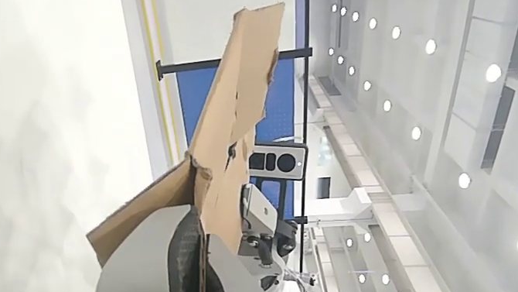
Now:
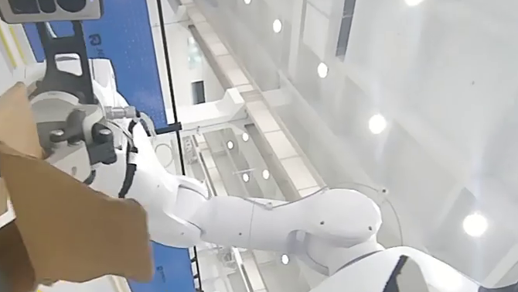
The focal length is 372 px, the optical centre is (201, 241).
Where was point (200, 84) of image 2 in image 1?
[327, 179]
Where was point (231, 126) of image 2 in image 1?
[353, 224]
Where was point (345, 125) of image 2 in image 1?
[486, 241]
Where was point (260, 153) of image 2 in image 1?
[382, 256]
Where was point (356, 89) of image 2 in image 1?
[503, 204]
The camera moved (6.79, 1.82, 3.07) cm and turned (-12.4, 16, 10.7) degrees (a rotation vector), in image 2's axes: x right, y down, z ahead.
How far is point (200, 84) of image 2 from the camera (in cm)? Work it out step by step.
Match in image 1: (327, 179)
Lens distortion: small
Without the rotation = (327, 179) rotated by (12.4, -16, -10.7) degrees = (202, 84)
Shift in x = 202 - 200 = 2 px, too small to triangulate
Depth by eye ≈ 701.7 cm
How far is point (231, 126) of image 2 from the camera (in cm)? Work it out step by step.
Match in image 1: (353, 224)
Lens distortion: small
Without the rotation = (353, 224) rotated by (12.4, -16, -10.7) degrees = (232, 127)
Shift in x = 232 - 231 = 1 px, too small to triangulate
Depth by eye ≈ 708.7 cm
